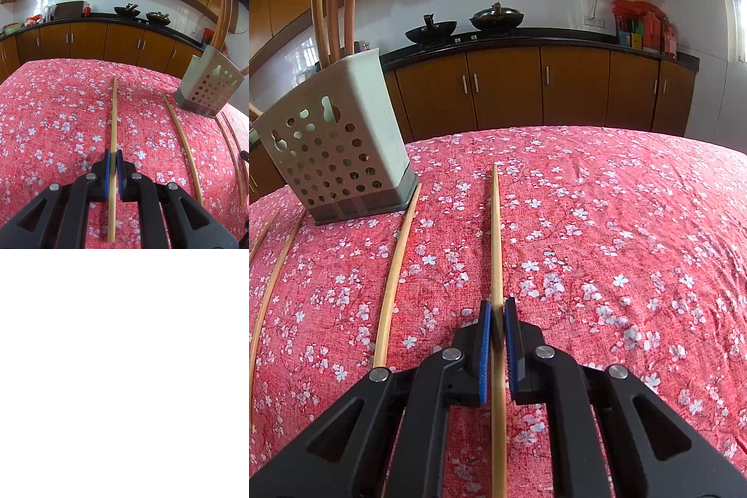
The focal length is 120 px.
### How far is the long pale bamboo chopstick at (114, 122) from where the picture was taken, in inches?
6.1 inches

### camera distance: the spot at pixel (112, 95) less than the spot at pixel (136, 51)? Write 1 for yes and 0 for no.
1

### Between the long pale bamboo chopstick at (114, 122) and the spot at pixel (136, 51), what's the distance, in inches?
48.1 inches

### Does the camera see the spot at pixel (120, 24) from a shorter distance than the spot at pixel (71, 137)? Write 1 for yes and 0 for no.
0

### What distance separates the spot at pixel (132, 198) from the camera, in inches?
2.5 inches

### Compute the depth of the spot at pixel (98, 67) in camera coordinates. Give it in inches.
10.0 inches

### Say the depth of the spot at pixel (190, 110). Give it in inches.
8.7 inches

